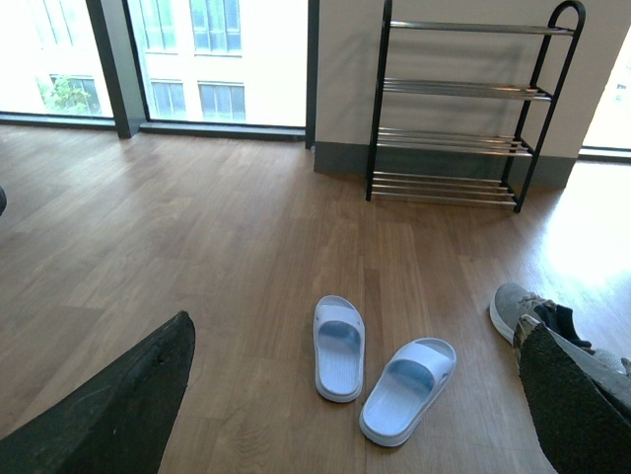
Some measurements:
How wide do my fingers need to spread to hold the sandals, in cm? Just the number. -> 8.7
